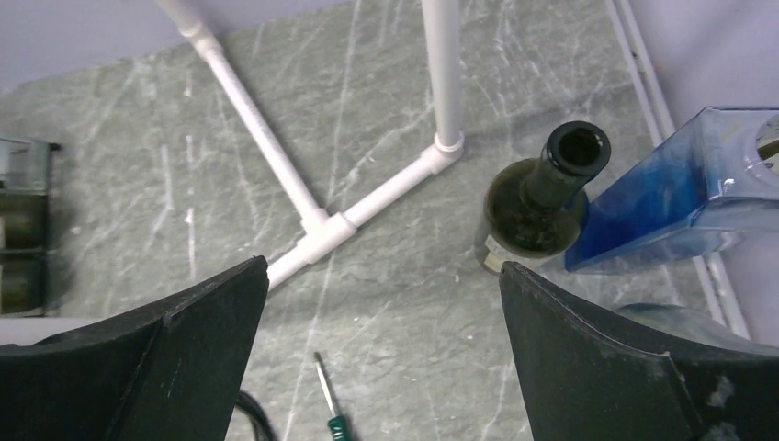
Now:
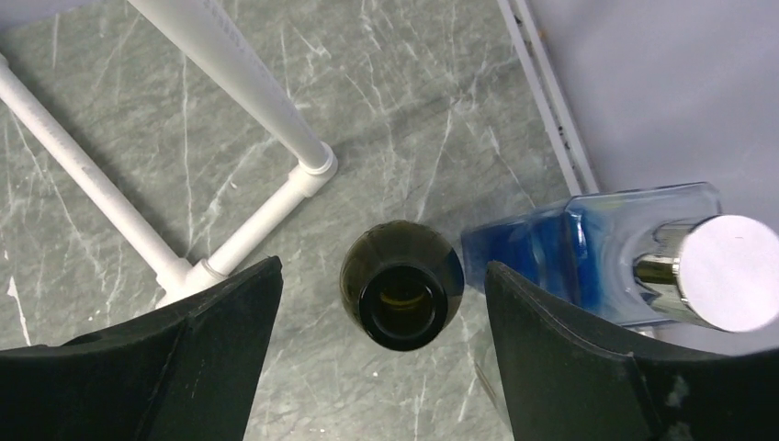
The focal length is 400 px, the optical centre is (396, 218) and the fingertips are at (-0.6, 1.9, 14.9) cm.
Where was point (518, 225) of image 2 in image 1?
[650, 176]
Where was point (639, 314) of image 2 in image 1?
[760, 192]
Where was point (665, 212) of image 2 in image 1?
out of view
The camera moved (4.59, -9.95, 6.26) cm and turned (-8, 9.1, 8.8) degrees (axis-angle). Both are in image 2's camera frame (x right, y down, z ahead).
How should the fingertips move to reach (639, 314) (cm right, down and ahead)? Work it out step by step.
Same point in image 1: (760, 192)
Lens distortion: small
Corrected for the turn = (760, 192) rotated by (8, -9.1, -8.8) degrees = (654, 95)
Parallax in y = 95 - 314 = -219 px
Pixels from centre = 95 - 218 = -123 px
Depth = (focal length * move down - pixels from centre * move ahead) / parallax = (400 * (-9.95) - (-123) * 6.26) / (-219) = (-3980 - (-769.98)) / (-219) = -3210.02 / (-219) = 14.7 cm
Right of the camera = (x - centre x) * depth / focal length = (639 - 396) * 14.7 / 400 = 8.9 cm
Down from the camera = (y - centre y) * depth / focal length = (314 - 218) * 14.7 / 400 = 3.5 cm
Offset = (right, down, depth) - fingertips = (8.9, 3.5, 14.7) - (-0.6, 1.9, 14.9) = (9.5, 1.6, -0.2) cm
Between the fingers? no
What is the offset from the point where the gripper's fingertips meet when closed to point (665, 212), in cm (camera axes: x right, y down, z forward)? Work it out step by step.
Same point in image 1: out of view, so can't triangulate
Depth by eye ~ 13.9 cm
Right of the camera ~ 9.5 cm
Down from the camera ~ -0.2 cm
Offset = (right, down, depth) - fingertips = (9.5, -0.2, 13.9) - (-0.6, 1.9, 14.9) = (10.1, -2.1, -1.0) cm
Between the fingers? no
